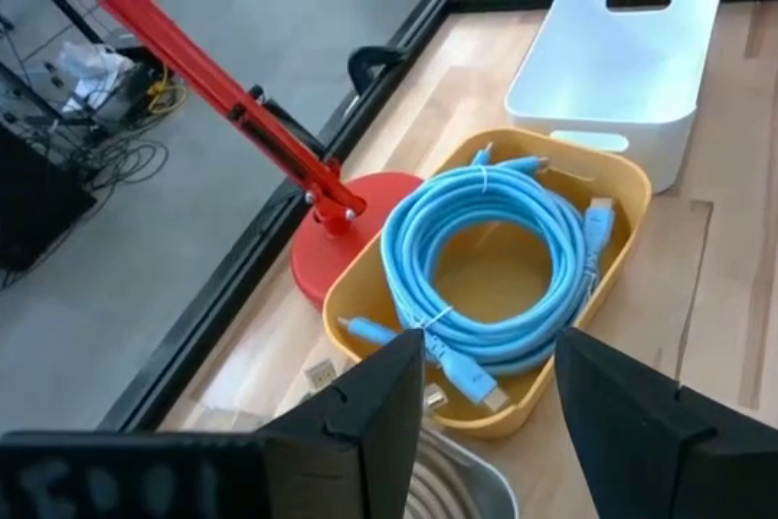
- is there a yellow bin here
(yes/no)
- yes
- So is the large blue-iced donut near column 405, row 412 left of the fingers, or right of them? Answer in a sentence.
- No large blue-iced donut in view, so I can't say.
